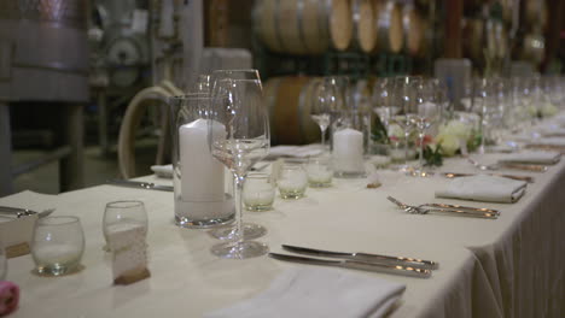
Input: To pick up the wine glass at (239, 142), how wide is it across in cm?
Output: The wine glass at (239, 142): about 7.7 cm.
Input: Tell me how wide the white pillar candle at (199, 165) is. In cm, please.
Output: 5.6 cm
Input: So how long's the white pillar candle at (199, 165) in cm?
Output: Estimated 11.0 cm.
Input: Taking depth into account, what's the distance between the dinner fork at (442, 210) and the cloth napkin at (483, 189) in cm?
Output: Around 12.2 cm, point to point.
